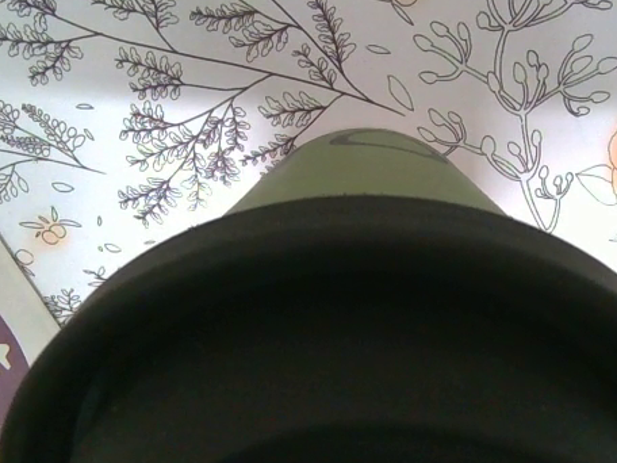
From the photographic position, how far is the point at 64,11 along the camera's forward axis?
150mm

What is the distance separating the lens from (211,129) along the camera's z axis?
6.21 inches

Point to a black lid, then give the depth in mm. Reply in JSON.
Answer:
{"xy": [366, 370], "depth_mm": 53}

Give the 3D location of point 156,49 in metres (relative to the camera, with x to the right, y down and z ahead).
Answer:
(-0.042, -0.050, 0.151)

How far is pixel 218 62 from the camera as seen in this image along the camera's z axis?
15.0 cm

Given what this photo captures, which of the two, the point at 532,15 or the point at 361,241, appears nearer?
the point at 361,241

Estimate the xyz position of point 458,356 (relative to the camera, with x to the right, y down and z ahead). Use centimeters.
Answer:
(1.6, 1.3, 5.4)

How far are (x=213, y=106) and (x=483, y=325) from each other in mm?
117

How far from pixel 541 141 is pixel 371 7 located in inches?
2.39

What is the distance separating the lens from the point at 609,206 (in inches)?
5.98

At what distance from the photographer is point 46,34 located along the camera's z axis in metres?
0.153

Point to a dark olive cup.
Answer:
(371, 175)

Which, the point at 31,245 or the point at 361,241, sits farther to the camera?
the point at 31,245

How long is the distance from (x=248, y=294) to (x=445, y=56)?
4.17 inches

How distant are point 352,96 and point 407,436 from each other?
0.380 ft

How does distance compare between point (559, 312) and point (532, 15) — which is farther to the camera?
point (532, 15)

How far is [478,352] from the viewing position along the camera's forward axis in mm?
55

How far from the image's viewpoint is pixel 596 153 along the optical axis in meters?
0.147

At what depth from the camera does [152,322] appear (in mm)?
65
